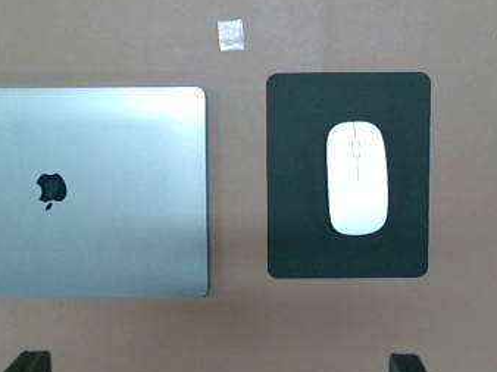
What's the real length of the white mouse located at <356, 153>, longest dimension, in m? 0.11 m, roughly.
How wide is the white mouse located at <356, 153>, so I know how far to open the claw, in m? Maybe 0.06 m.
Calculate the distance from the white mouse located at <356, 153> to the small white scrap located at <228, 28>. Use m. Looks like 0.18 m.
